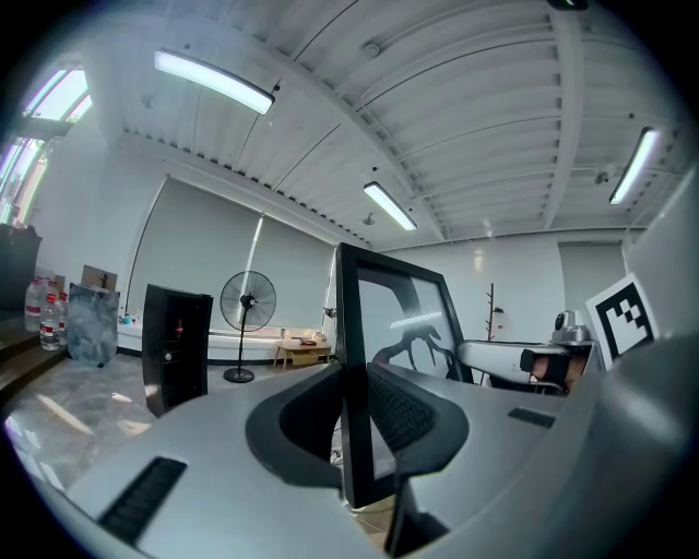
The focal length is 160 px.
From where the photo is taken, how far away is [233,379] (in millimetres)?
1616

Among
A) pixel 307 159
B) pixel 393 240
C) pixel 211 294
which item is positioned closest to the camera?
pixel 307 159

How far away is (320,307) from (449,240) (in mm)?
2882

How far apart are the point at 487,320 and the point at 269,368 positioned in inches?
141.91

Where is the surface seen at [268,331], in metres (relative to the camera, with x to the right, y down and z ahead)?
(-1.474, 0.900, 2.687)

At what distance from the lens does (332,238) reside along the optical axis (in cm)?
357.2

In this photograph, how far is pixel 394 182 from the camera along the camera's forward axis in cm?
200.8

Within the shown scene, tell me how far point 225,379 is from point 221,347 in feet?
1.773

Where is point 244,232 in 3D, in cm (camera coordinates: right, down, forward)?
(-176.1, -80.5, 238.4)

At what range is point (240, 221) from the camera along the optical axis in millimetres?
2338

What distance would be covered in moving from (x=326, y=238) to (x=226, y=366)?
297.1 centimetres

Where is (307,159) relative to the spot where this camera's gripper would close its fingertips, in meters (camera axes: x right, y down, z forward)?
(-0.563, -1.591, 1.677)

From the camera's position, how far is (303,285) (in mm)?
3135

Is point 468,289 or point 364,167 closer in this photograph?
point 364,167

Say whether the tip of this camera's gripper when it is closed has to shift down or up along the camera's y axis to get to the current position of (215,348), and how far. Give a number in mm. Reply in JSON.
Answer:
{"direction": "down", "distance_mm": 925}

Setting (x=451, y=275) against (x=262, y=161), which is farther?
(x=451, y=275)

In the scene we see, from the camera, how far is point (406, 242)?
347.3 cm

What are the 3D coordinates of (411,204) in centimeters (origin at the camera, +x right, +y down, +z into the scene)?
(93.9, -119.7, 237.4)

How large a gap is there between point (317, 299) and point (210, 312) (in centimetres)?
231.6

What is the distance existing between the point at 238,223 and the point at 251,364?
227.5 centimetres

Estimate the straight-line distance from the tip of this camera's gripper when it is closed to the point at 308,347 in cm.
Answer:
258.6

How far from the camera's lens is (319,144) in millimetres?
1550

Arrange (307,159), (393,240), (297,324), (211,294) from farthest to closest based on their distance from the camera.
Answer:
(393,240)
(297,324)
(211,294)
(307,159)

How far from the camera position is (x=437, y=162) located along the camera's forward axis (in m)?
1.529

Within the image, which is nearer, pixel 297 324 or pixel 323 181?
pixel 323 181

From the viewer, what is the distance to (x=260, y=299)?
6.608 ft

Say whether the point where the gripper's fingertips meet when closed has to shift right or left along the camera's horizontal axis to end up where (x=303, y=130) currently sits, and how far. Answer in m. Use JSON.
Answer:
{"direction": "left", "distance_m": 0.521}
